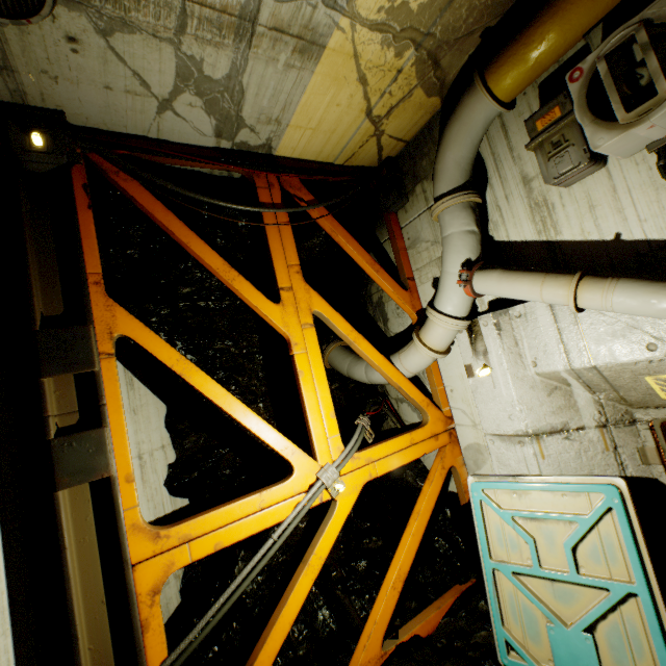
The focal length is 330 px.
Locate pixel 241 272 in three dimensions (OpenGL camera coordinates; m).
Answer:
(-1.52, 1.02, -5.57)

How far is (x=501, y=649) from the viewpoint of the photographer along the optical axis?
371 centimetres

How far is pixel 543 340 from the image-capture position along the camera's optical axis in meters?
3.88

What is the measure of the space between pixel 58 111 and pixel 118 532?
171 inches

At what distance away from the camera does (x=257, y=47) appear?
340 centimetres

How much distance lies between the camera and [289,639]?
4312 mm

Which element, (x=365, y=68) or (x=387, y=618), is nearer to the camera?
(x=365, y=68)

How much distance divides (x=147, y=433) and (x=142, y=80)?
170 inches

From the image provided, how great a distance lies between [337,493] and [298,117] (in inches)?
195

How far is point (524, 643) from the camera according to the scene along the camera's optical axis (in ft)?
11.9

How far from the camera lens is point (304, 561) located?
4.02m

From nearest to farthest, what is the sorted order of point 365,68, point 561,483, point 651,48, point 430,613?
point 651,48
point 561,483
point 365,68
point 430,613

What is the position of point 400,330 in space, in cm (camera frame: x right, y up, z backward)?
(128, 5, -638)

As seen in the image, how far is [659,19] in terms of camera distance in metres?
2.53

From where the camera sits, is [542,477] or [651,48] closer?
[651,48]

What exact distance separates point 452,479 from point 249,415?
3882 mm

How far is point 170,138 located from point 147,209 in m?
1.06

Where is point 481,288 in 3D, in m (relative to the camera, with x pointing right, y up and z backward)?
(1.85, 0.55, -4.16)

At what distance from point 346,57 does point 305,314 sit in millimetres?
3034

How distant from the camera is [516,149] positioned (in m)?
4.12

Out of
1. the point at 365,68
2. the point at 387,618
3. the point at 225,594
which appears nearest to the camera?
the point at 225,594

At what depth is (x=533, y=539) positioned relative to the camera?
3713mm

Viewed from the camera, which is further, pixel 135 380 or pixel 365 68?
pixel 135 380
